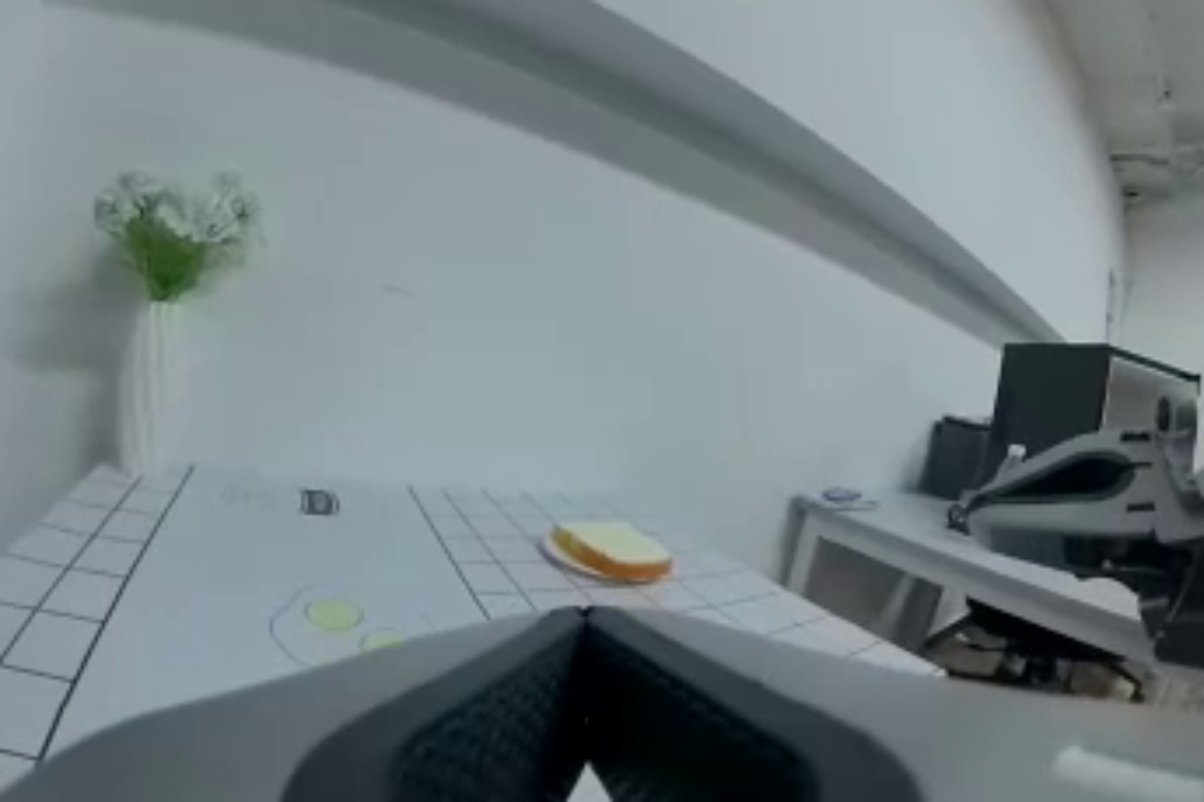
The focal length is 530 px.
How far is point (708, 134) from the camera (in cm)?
95.0
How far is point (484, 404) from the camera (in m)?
0.80
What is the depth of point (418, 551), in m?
0.54
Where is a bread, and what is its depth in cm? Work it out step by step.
Location: (617, 551)
Endpoints: (558, 551), (666, 551)
Span in the image = 666 − 558 = 108 px
Real span ≈ 13.1 cm
Distance from the camera = focal length × real span ÷ span in the image = 530 × 13.1 ÷ 108 = 64.3 cm
